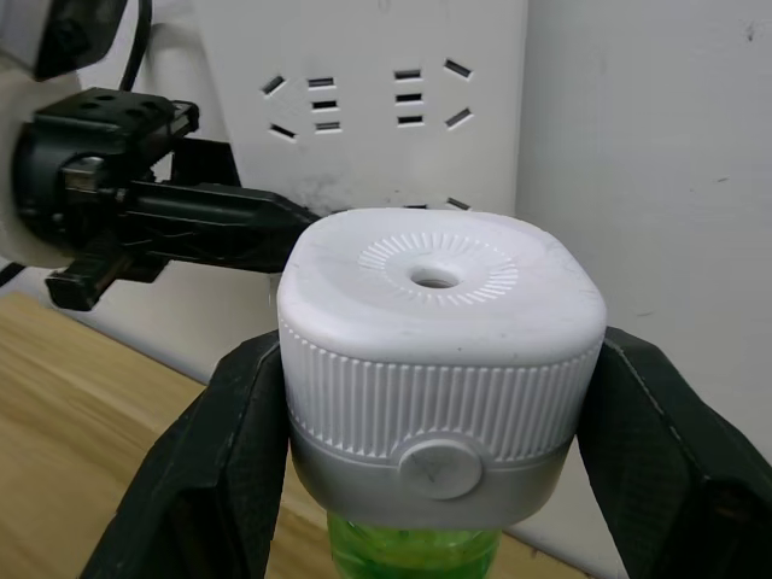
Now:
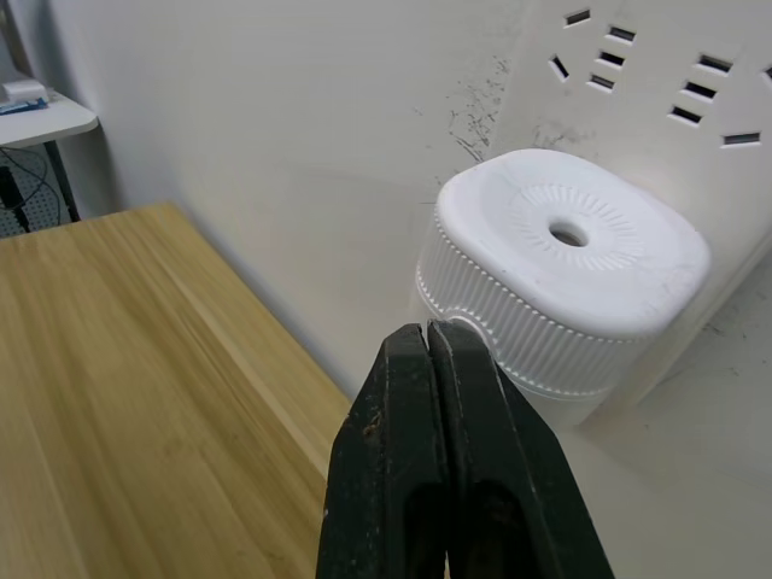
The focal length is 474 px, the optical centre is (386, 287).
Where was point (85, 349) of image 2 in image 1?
out of view
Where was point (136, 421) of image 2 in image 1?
[60, 514]
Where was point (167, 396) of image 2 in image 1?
[84, 479]
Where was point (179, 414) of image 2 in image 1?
[103, 490]
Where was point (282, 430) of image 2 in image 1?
hidden
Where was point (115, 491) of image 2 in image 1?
out of view
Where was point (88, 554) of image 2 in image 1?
out of view
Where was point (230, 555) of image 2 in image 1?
out of view
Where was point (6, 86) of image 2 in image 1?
out of view
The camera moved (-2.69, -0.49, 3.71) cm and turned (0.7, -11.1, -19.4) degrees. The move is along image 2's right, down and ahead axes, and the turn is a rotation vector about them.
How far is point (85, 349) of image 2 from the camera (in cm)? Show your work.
In image 1: out of view, so can't triangulate
Estimated depth ≈ 37.7 cm
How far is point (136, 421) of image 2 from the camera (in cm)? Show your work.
In image 1: (60, 514)
Lens distortion: small
Corrected for the turn = (60, 514) rotated by (-0.7, 11.1, 19.4) degrees = (129, 401)
Disparity in y = 401 − 421 = -20 px
Pixels from centre = 401 − 287 = 114 px
Depth = (focal length × move down − pixels from centre × move ahead) ÷ disparity = (474 × (-0.49) − 114 × 3.71) ÷ (-20) = (-232.26 − 422.94) ÷ (-20) = -655.2 ÷ (-20) = 32.8 cm
